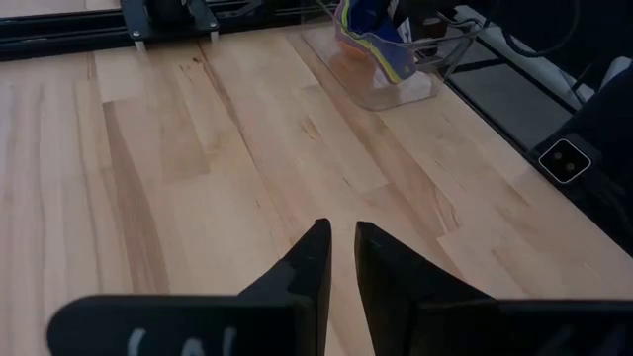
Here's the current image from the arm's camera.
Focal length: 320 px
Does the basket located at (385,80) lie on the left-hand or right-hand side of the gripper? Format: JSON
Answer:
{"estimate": "right"}
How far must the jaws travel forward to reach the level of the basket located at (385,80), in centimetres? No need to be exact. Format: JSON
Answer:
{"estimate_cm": 41}
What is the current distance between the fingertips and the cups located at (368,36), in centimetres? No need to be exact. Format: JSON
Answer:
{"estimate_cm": 40}
